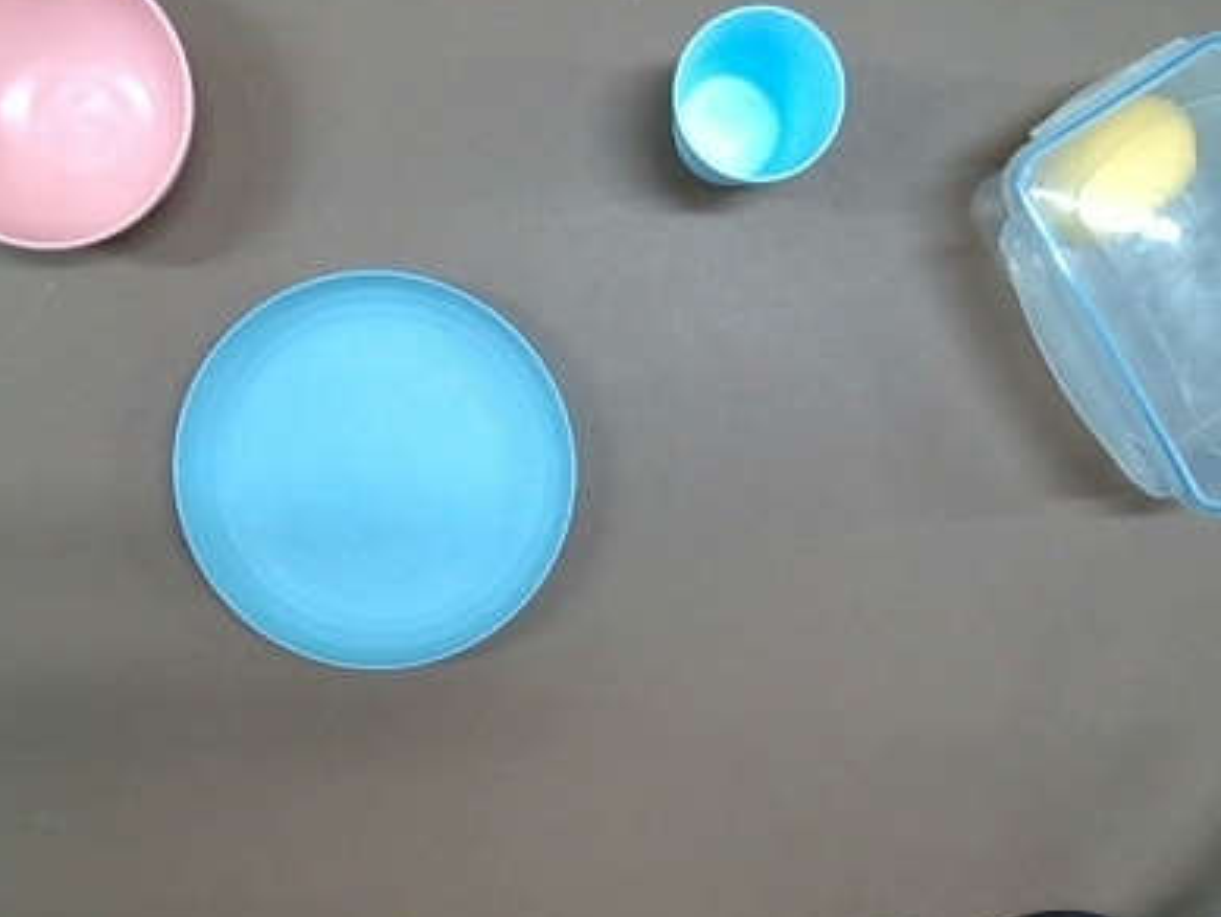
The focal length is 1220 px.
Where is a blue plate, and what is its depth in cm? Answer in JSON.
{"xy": [375, 444], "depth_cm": 62.6}
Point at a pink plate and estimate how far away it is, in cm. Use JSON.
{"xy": [42, 76], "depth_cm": 58.4}
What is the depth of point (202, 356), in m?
0.62
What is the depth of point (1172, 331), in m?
0.59
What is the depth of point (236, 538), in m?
0.62
